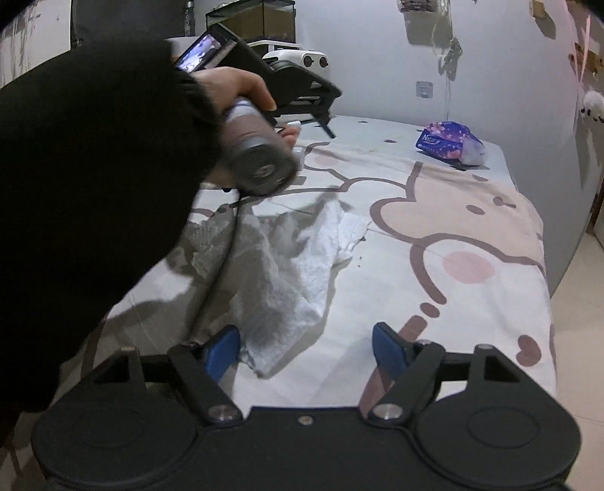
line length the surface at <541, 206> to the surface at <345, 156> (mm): 767
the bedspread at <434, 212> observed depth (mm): 286
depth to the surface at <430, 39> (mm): 612
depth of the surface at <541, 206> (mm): 686
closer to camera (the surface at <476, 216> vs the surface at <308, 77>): surface at <308, 77>
